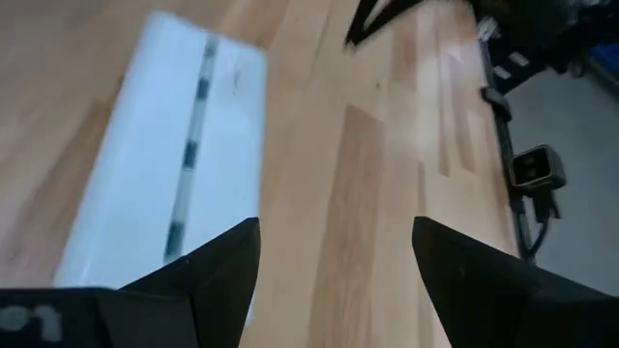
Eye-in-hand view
In three-dimensional space, how far apart are point (403, 225) and the packet at pixel (164, 184)? Report lengths in centimeters. Return JSON. -> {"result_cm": 20.4}
In three-dimensional space, how far apart are point (300, 43) and point (39, 100)? Report lengths in centimeters. Return JSON. -> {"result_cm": 22.9}
In three-dimensional space, how far apart are point (468, 50) and point (442, 67)? Report lengths in centimeters. Return JSON. -> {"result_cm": 14.0}
